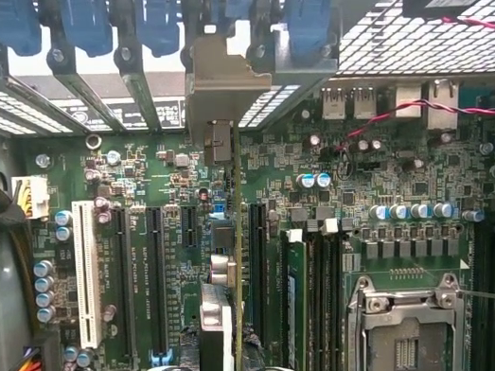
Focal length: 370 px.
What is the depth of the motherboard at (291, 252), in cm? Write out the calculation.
Physical span ≈ 27.4 cm
Endpoints: (33, 229), (471, 269)
Span in pixels = √((471 − 33)² + (269 − 229)²) = 440 px
Distance = focal length × physical span ÷ span in pixels = 370 × 27.4 ÷ 440 = 23.0 cm
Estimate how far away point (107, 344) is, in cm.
23.0
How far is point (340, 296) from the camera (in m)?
0.23
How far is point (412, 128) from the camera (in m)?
0.22
